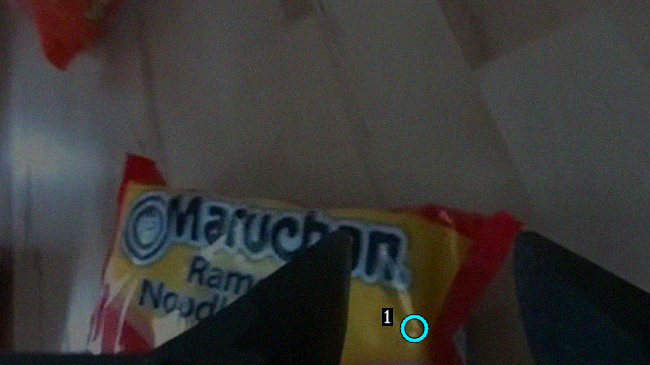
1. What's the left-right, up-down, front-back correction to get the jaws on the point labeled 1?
0.5 cm to the left, 1.9 cm down, 0.0 cm back.
